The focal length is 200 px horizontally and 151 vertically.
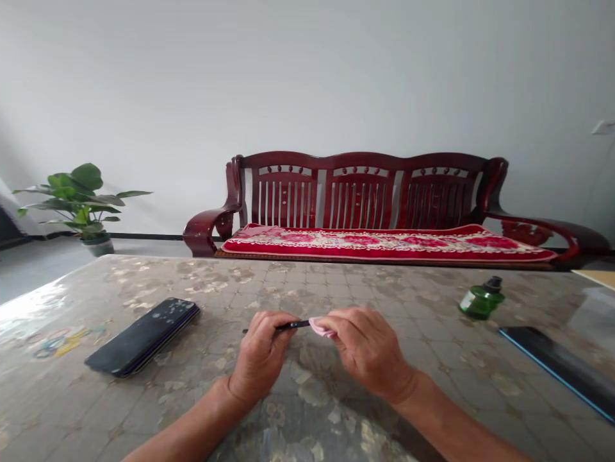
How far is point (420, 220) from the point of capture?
1433 millimetres

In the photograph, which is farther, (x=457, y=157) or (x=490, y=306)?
(x=457, y=157)

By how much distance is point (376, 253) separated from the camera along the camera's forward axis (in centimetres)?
98.8

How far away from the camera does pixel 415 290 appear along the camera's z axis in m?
0.554

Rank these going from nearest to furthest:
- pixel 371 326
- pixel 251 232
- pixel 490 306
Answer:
pixel 371 326 → pixel 490 306 → pixel 251 232

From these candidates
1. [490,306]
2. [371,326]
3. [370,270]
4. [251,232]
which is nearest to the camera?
[371,326]

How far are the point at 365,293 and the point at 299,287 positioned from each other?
0.168 metres

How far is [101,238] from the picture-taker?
58.51 inches

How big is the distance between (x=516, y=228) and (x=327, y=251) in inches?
44.29

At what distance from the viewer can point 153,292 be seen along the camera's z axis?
48.7cm

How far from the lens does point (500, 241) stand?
1238 millimetres

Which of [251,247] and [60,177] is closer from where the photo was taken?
[251,247]

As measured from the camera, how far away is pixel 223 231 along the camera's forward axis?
46.78 inches

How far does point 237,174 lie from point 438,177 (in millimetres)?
1299

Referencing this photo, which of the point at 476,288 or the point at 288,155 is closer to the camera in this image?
the point at 476,288

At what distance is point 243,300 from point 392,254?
0.755m

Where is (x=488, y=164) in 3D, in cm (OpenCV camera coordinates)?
(111.6, -55.1, 132.4)

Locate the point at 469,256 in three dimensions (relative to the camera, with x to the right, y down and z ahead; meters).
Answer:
(0.761, 0.156, 1.017)

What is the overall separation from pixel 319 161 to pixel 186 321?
128.9 cm

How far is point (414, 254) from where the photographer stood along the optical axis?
3.276ft

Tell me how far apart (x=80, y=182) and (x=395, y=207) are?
216.3 centimetres

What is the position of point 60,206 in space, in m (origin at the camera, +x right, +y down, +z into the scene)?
(-1.696, -0.227, 1.255)

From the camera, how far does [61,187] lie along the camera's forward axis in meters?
1.145
